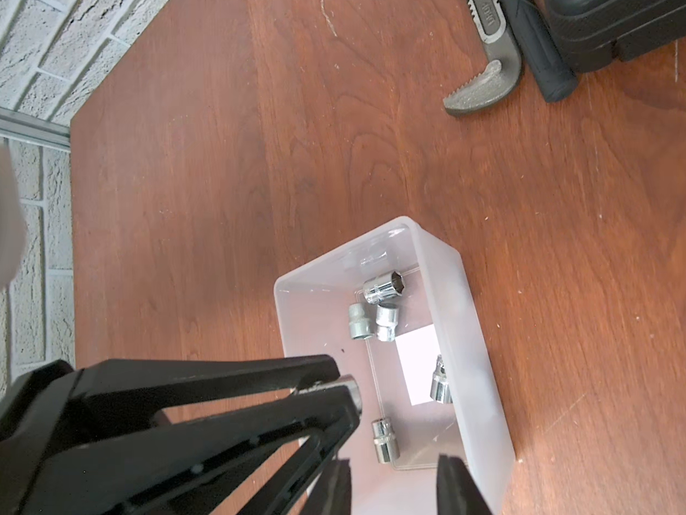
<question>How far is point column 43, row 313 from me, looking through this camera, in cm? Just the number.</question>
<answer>74.1</answer>
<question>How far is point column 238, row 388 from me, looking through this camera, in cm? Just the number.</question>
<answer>13.6</answer>
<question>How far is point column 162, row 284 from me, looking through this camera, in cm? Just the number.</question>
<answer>49.2</answer>
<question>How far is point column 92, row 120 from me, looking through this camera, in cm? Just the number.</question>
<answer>69.6</answer>
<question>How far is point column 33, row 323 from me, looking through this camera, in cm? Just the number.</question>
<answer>73.0</answer>
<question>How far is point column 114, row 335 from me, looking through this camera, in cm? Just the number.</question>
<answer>58.3</answer>
